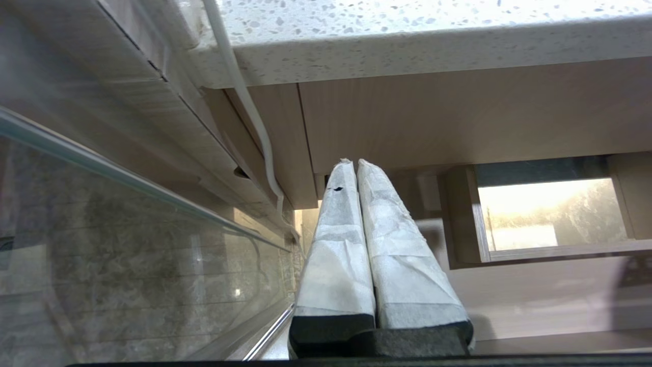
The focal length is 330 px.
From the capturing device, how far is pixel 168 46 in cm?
17.2

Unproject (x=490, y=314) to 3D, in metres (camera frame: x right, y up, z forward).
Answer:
(0.348, -0.255, 0.689)

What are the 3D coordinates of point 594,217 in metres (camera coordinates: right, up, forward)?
(0.608, -0.058, 0.738)

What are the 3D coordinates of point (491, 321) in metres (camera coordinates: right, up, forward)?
(0.351, -0.270, 0.686)

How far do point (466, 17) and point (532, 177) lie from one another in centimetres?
71.9

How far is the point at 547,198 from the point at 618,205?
153mm

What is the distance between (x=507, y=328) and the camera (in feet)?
2.250

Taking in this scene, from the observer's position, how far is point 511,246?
2.364 ft

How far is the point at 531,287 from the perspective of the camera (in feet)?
2.301

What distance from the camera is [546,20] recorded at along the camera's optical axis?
0.551 feet

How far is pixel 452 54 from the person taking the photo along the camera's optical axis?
7.28 inches

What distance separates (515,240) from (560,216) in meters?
0.126

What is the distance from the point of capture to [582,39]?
0.594 ft

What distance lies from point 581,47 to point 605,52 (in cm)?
2.2

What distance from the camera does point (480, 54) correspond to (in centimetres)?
18.8

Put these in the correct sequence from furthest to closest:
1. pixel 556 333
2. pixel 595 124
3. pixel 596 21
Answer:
pixel 556 333 > pixel 595 124 > pixel 596 21

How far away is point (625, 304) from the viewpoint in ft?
2.306

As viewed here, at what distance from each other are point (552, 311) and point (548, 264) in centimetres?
9.7

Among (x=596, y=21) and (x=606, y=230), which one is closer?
(x=596, y=21)

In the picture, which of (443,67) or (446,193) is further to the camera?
(446,193)

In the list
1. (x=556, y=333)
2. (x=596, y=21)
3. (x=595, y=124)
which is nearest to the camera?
(x=596, y=21)

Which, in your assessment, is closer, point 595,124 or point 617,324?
point 595,124

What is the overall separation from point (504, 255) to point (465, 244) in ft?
0.222
